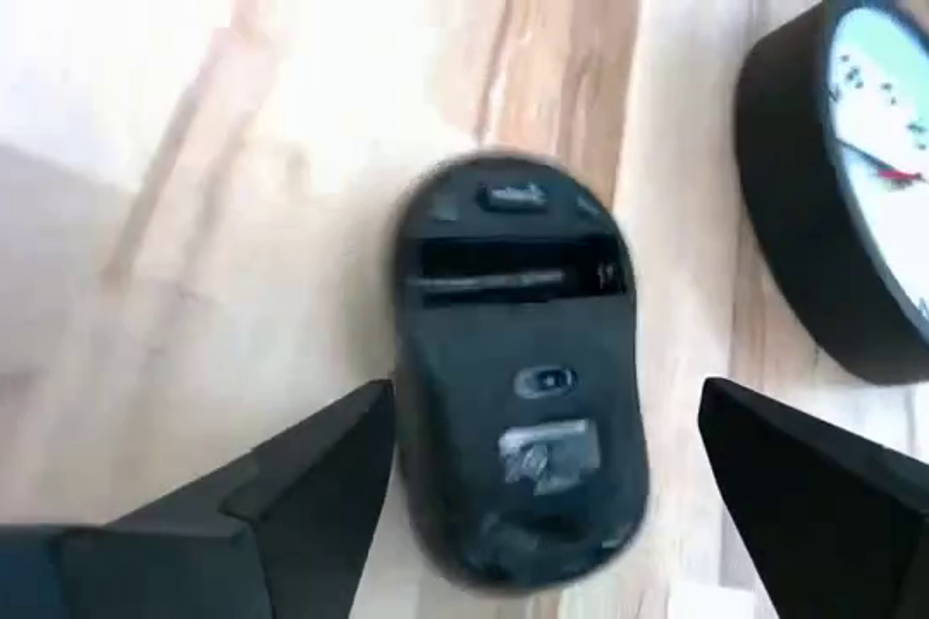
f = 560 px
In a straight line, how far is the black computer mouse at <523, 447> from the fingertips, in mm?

around 18 mm

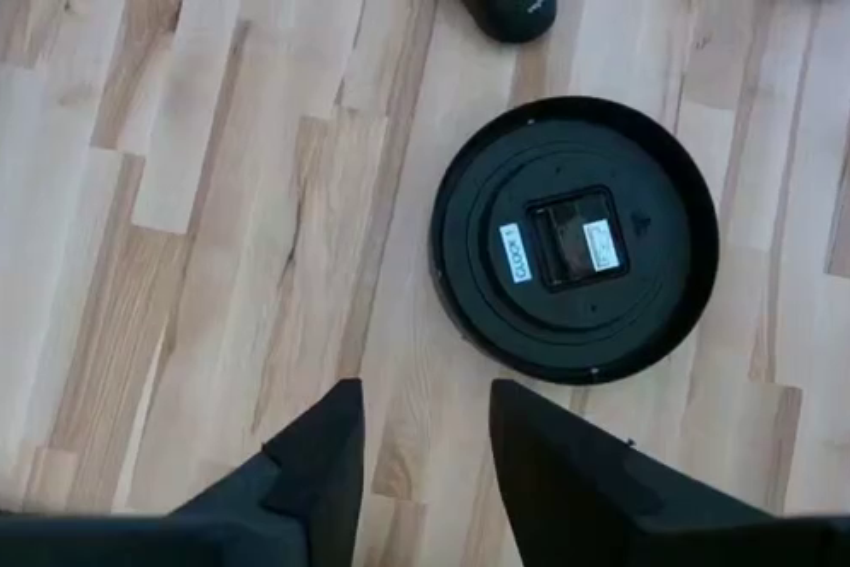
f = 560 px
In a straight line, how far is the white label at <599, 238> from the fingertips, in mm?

around 321 mm

